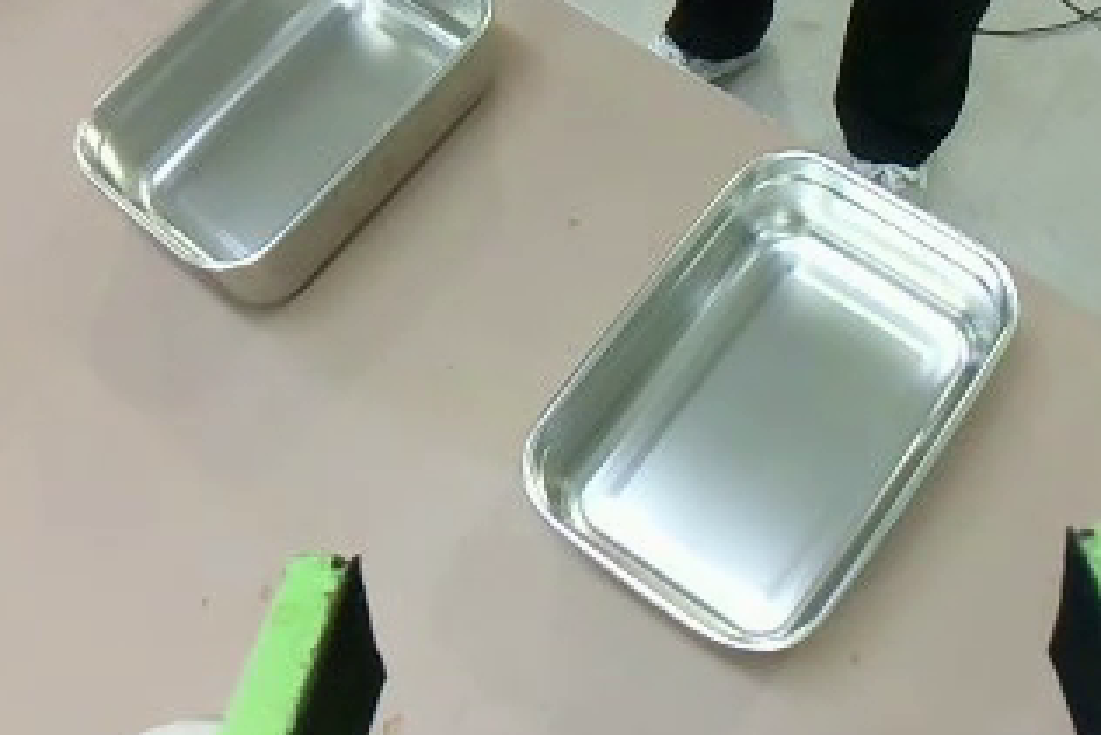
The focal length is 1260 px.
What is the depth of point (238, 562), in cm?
49.2
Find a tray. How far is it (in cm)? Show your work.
Pixel: (754, 426)
Opposite edges: (636, 296), (911, 493)
Span in the image = sqrt((911 - 636)**2 + (493 - 296)**2) = 338 px
Physical span ~ 13.0 cm
Distance from the camera = focal length * physical span / span in the image = 1260 * 13.0 / 338 = 48.5 cm
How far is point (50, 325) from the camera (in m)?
0.548
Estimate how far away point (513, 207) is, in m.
0.565
